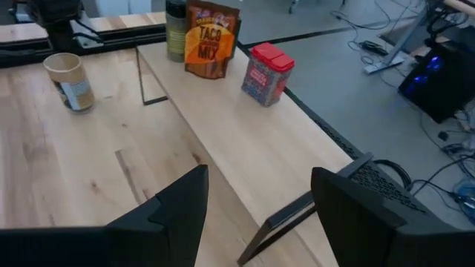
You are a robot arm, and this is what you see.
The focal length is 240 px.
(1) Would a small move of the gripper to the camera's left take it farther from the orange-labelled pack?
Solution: No
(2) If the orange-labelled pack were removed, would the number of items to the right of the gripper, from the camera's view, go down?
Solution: No
